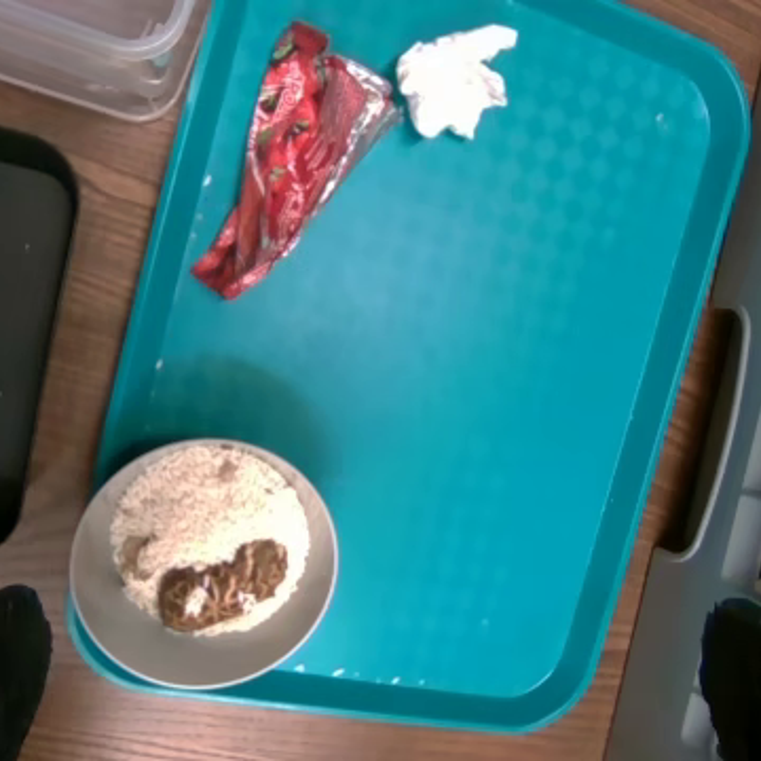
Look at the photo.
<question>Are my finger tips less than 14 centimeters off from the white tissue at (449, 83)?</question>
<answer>no</answer>
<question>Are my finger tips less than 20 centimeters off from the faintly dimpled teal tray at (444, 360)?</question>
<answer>no</answer>
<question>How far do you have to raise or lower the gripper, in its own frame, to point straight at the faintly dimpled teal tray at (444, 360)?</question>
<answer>down: 8.5 centimeters</answer>
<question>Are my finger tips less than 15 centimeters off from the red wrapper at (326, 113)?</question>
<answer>no</answer>
